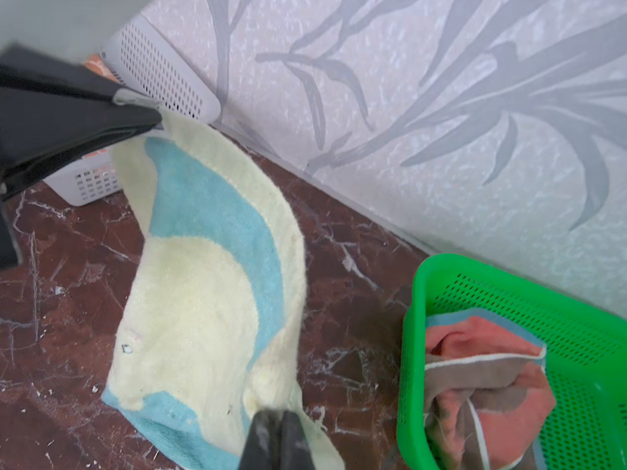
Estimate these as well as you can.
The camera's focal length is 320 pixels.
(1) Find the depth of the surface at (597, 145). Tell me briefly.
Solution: The surface at (597, 145) sits about 42.4 cm away.
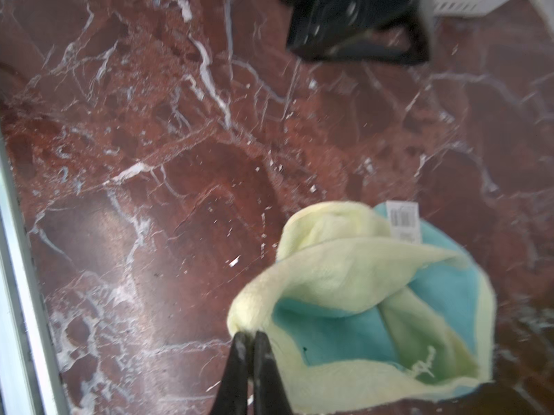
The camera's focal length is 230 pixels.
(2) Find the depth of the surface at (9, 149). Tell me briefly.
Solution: The surface at (9, 149) sits about 21.4 cm away.
